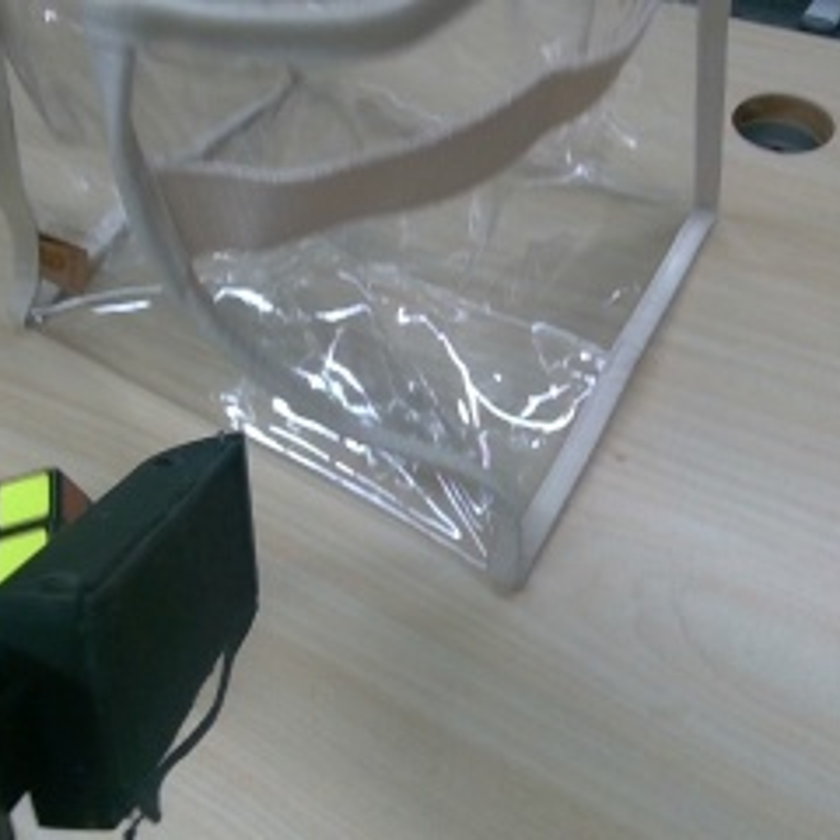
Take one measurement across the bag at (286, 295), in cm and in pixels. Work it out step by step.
Real size ≈ 27.6 cm
Opposite edges: (15, 295), (670, 295)
Apparent size = 670 - 15 = 655 px
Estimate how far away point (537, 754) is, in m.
0.222
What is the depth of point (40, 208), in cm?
36.9
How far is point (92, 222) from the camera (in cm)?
36.1
